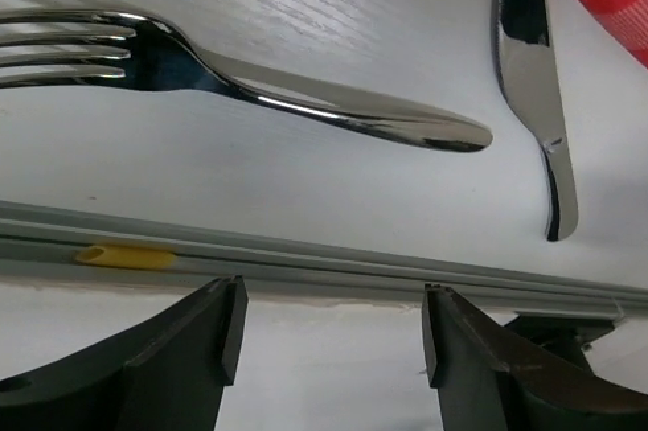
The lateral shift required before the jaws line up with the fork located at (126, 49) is 5.8 centimetres to the left.
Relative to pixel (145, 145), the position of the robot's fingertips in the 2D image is lower.
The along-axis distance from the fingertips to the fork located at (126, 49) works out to 5.1 centimetres.
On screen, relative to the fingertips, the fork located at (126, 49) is higher.
